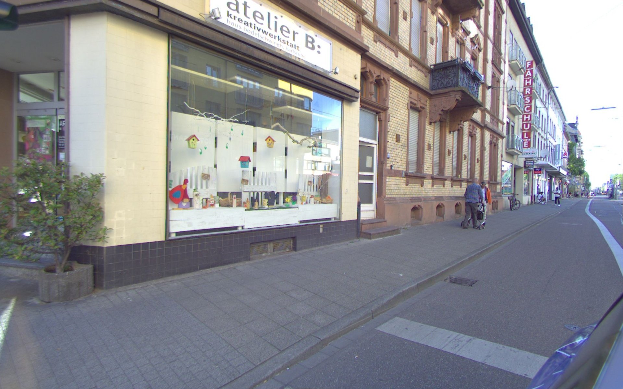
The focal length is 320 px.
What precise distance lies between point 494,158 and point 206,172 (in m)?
18.1

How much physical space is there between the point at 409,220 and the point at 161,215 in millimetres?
7930

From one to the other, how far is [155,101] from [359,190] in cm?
511

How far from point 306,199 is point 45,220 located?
4.69m

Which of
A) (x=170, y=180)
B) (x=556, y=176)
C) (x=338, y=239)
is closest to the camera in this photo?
(x=170, y=180)

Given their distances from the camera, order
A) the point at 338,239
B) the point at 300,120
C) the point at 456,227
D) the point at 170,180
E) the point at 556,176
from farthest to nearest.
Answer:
the point at 556,176 → the point at 456,227 → the point at 300,120 → the point at 338,239 → the point at 170,180

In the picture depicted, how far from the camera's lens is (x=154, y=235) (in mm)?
4305

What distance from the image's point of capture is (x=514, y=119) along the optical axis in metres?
23.3

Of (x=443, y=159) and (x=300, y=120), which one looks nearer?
(x=300, y=120)

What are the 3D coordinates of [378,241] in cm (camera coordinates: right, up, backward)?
(170, -115, -764)

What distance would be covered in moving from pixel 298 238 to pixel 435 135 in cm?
823

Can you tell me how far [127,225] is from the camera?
4.07m

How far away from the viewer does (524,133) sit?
24.6m

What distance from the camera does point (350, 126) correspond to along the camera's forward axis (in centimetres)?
755

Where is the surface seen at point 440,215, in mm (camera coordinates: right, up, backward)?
(5292, -922, -12782)

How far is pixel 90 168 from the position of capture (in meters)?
3.92

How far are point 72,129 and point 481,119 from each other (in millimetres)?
17439

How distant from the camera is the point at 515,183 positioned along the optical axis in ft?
91.1

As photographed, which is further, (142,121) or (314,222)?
(314,222)

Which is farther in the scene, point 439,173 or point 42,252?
point 439,173

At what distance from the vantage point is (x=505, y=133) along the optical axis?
773 inches

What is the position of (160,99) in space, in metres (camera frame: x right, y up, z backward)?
(-1.98, 1.19, -4.33)

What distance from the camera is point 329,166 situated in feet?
24.5
